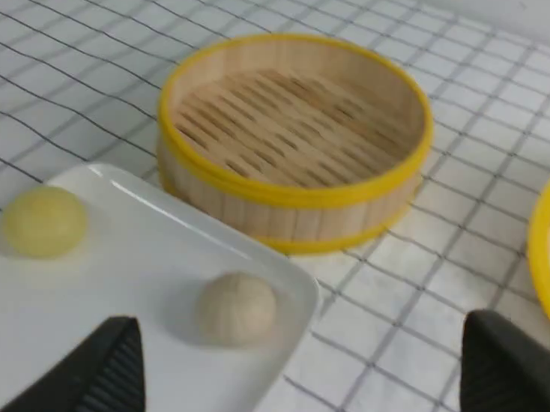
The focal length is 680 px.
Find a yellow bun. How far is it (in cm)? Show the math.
Location: (44, 217)
Edge pixels: (28, 190), (61, 255)
Size in pixels = sqrt((61 - 28)^2 + (255 - 190)^2) = 73 px
True size: about 5.1 cm
Distance = focal length * true size / size in pixels = 680 * 5.1 / 73 = 47.5 cm
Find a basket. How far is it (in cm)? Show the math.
Location: (297, 117)
Edge pixels: (171, 74), (413, 195)
Size in pixels = sqrt((413 - 171)^2 + (195 - 74)^2) = 271 px
True size: about 22.3 cm
Distance = focal length * true size / size in pixels = 680 * 22.3 / 271 = 56.0 cm
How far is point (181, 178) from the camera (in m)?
0.511
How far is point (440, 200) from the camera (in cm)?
57.2
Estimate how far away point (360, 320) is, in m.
0.472
